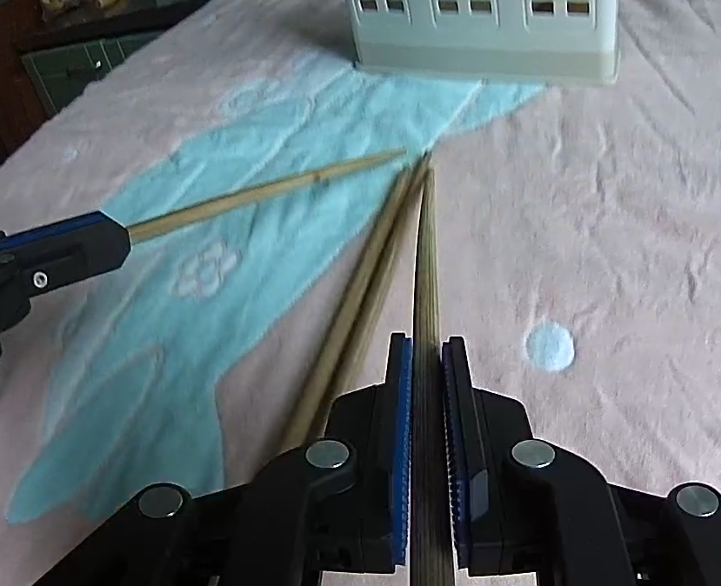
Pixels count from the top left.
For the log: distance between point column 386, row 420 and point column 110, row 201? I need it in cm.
31.6

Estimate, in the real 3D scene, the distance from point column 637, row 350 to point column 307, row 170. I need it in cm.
19.6

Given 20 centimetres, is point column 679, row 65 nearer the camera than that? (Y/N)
N.

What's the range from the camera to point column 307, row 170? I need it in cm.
29.3

